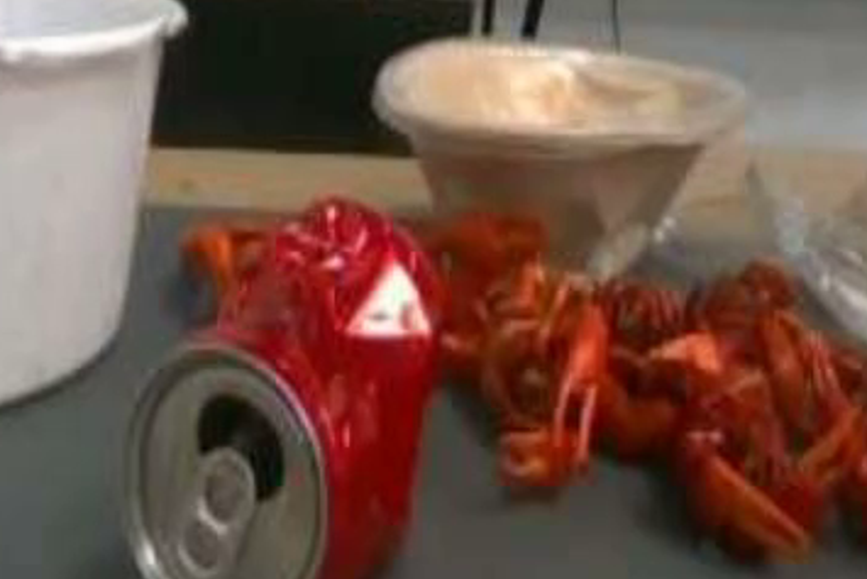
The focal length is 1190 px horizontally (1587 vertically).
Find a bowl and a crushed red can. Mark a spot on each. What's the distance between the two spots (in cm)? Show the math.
Bowl: pixel (572, 138), depth ≈ 43.4 cm
Crushed red can: pixel (279, 426), depth ≈ 26.3 cm
Gap in the image plane ≈ 13.0 cm
Depth gap = 43.4 - 26.3 = 17.1 cm
Distance = sqrt(gap in the image plane^2 + depth gap^2) = sqrt(13.0^2 + 17.1^2) = 21.5 cm
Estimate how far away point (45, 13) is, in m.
0.50
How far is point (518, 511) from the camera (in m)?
0.35
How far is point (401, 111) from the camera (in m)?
0.47
